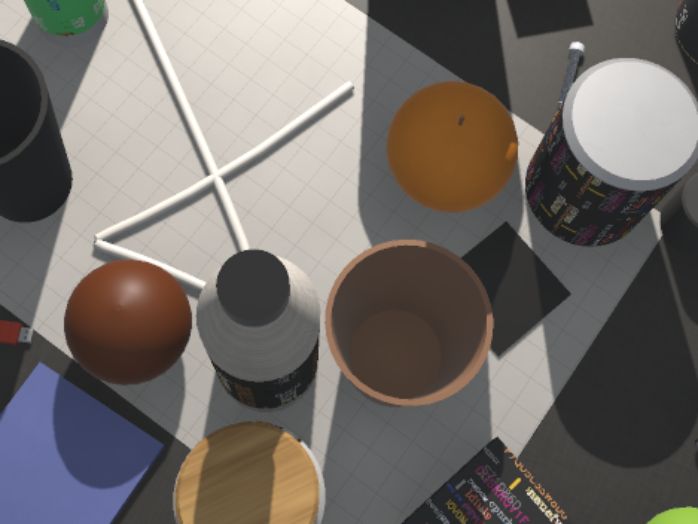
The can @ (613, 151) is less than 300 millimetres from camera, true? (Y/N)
N
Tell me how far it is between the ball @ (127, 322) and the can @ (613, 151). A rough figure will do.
Around 261 millimetres
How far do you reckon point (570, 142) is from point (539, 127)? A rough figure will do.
Around 120 millimetres
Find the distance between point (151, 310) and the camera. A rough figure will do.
Around 559 millimetres
